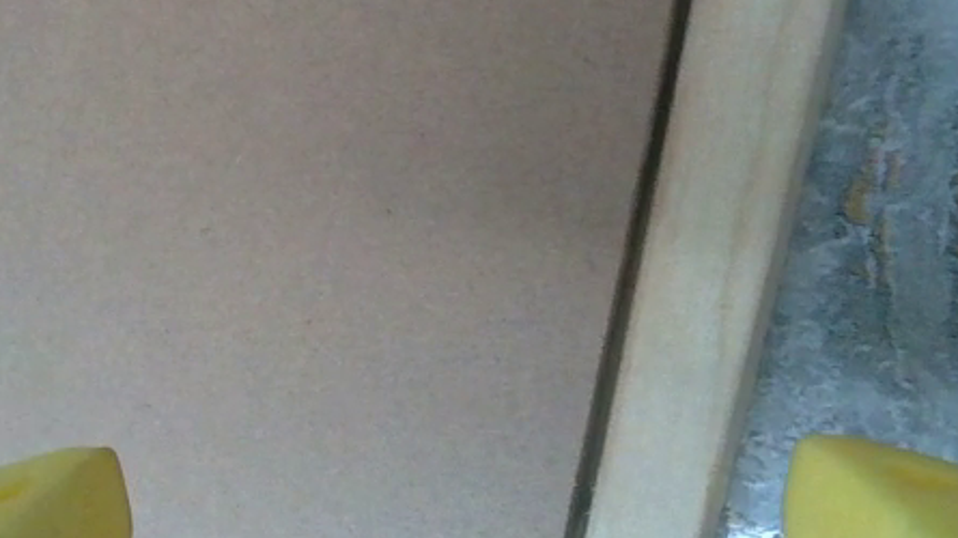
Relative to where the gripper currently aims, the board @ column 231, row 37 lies 0.04 m to the left and 0.03 m up.
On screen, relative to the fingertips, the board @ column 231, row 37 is higher.
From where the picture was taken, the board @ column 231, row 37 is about 0.15 m away.
